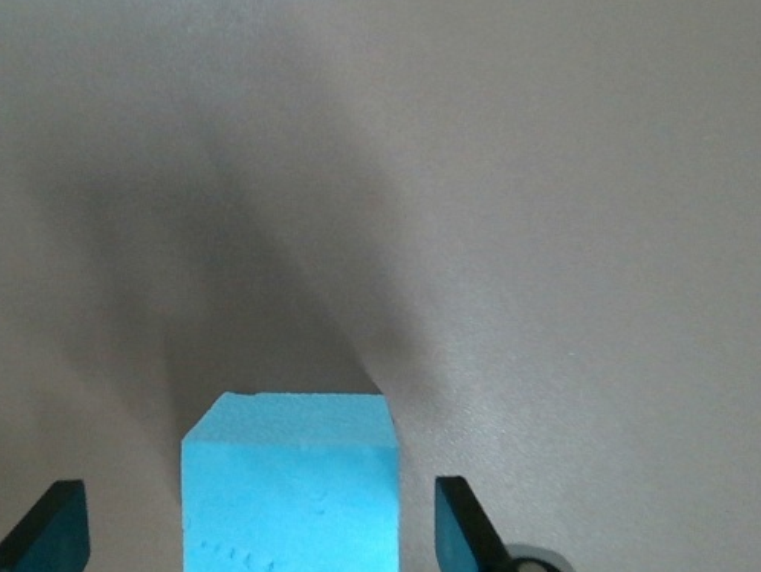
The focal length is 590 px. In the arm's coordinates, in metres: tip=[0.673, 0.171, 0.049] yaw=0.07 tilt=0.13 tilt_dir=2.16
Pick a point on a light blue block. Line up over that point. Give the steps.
Light blue block: at (289, 474)
Spot straight below the gripper: (262, 485)
Gap right in the image ≈ 0.010 m
Gap up in the image ≈ 0.008 m
Image right, in the arm's axes = (cos(yaw), sin(yaw)) = (cos(0.07), sin(0.07)) = (0.998, 0.070)
Image up, in the arm's axes = (-sin(yaw), cos(yaw)) = (-0.070, 0.998)
Move = gap right × image right + gap up × image up = 0.010 × (0.998, 0.070) + 0.008 × (-0.070, 0.998) = (0.009, 0.009) m
New position = tip + move = (0.673, 0.171) + (0.009, 0.009) = (0.682, 0.180) m
Length of the move = √(0.009² + 0.009²) = 0.013 m
Lined up before the move (within 0.02 m)? 0.013 < 0.02, so yes
